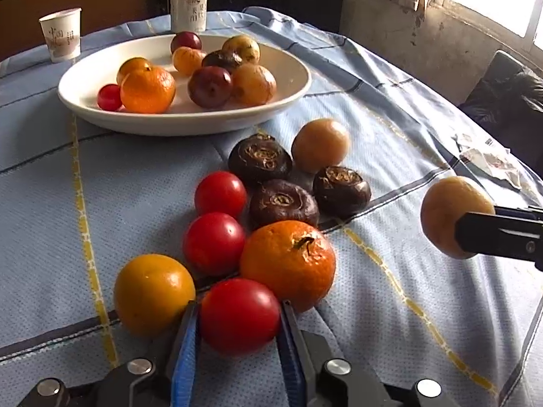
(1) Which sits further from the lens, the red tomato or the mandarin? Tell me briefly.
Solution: Looks like the mandarin.
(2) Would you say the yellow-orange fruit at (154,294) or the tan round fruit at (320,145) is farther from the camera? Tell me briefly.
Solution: That would be the tan round fruit.
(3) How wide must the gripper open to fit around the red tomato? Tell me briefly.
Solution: Something like 29 mm.
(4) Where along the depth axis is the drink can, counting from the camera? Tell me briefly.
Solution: 416 mm or so.
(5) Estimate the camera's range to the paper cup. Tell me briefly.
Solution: About 338 mm from the camera.
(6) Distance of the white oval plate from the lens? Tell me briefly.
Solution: 195 mm from the camera.
